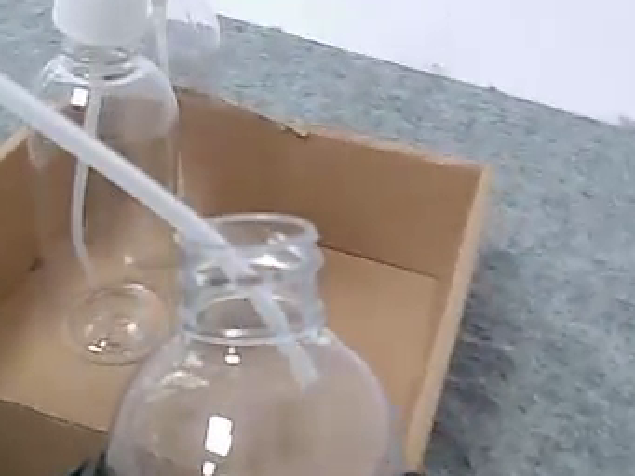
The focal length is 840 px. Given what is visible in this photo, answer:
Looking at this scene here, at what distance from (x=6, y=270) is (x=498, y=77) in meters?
0.29

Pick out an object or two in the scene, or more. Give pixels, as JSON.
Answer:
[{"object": "cardboard box", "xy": [440, 231]}]

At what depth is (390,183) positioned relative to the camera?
0.31 metres

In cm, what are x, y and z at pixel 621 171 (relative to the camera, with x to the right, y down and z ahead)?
(11.7, -2.5, 34.5)

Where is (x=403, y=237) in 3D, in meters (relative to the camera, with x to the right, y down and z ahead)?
(0.032, 0.000, 0.324)

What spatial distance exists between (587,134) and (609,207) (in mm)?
52

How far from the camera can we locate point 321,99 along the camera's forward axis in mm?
432

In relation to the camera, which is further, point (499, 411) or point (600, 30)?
point (600, 30)

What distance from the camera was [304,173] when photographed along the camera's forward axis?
323mm

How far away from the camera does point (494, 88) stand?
0.47 m

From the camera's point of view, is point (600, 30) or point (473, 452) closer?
point (473, 452)

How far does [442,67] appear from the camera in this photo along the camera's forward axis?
0.48m

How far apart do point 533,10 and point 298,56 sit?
0.395 feet

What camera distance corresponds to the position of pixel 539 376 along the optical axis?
0.26m

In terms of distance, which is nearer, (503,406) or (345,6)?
(503,406)

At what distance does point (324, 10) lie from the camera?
1.622 ft

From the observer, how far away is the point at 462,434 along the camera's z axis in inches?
9.50
